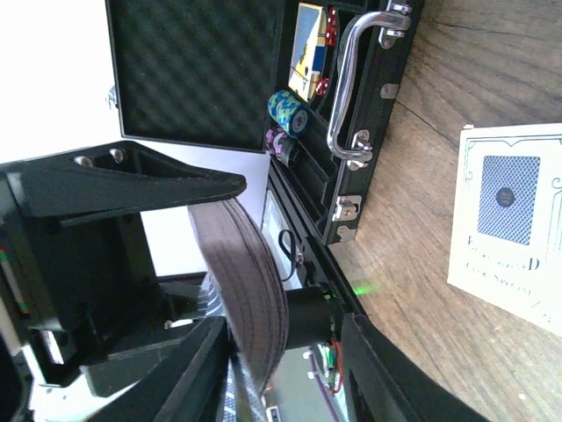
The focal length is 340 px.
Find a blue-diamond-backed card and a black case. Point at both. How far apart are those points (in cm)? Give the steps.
Blue-diamond-backed card: pixel (506, 239), depth ≈ 16.4 cm
Black case: pixel (199, 65), depth ≈ 44.0 cm
Offset in the image plane ≈ 29.2 cm
Depth offset = 44.0 − 16.4 = 27.6 cm
Total distance = √(offset in the image plane² + depth offset²) = √(29.2² + 27.6²) = 40.2 cm
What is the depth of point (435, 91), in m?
0.227
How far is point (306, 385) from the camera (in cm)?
49.2
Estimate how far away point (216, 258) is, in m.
0.090
